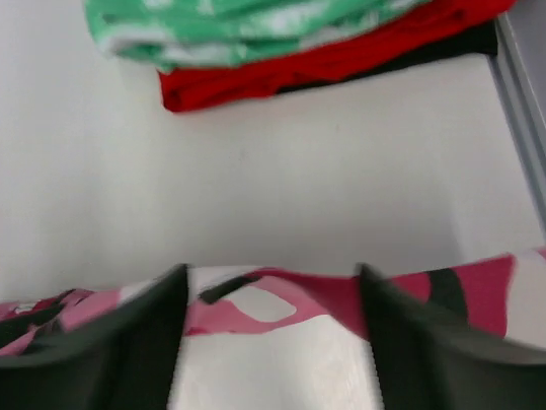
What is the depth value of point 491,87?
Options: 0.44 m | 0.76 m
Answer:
0.44 m
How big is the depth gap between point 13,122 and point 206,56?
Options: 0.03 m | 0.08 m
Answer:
0.08 m
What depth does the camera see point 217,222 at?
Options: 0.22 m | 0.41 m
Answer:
0.41 m
